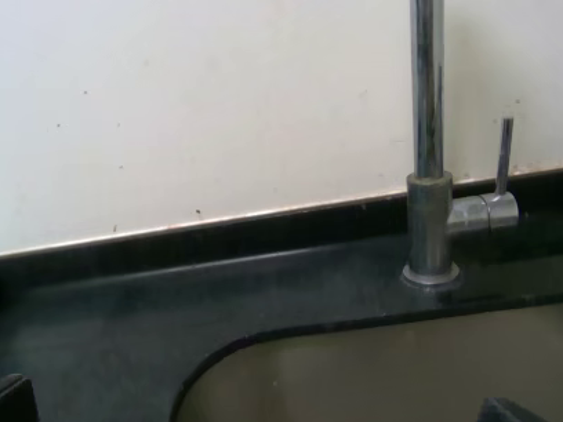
Which lateral direction in the image, right or left, should the thin lever be shifted to align with the gripper?
Answer: Left
On which side of the chrome faucet do the gripper's jaws appear in the photo, left or right?
Answer: Left
Would the fingertips undershoot the chrome faucet if the gripper advanced 400mm?
Answer: No
